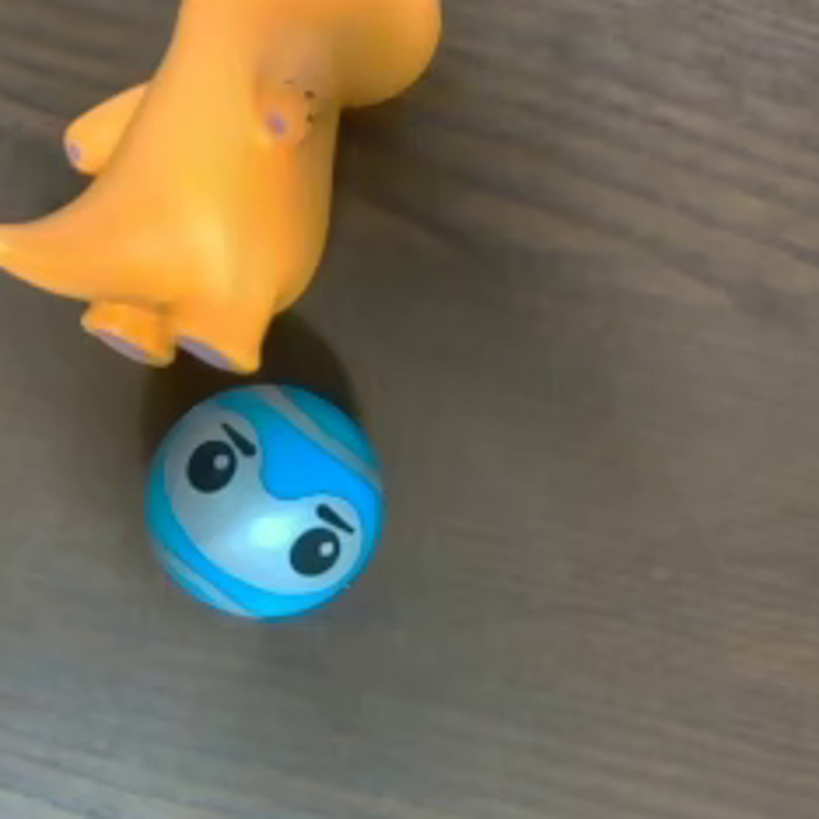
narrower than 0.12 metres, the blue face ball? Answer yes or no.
yes
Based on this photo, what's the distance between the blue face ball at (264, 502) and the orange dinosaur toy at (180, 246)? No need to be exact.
about 0.06 metres
